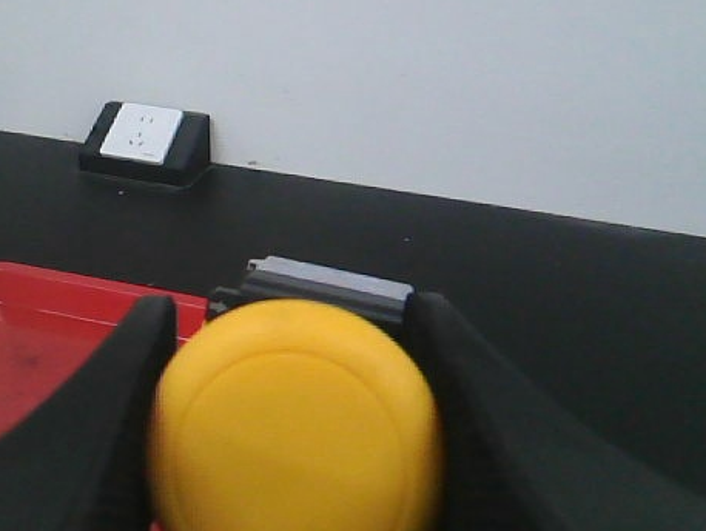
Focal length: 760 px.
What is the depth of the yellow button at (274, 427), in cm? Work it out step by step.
Physical span ≈ 3.7 cm
Edge pixels: (151, 427), (438, 427)
Span in pixels = 438 - 151 = 287 px
Depth = focal length * physical span / span in pixels = 760 * 3.7 / 287 = 9.8 cm
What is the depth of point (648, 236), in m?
0.87
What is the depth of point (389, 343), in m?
0.10
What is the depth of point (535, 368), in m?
0.64
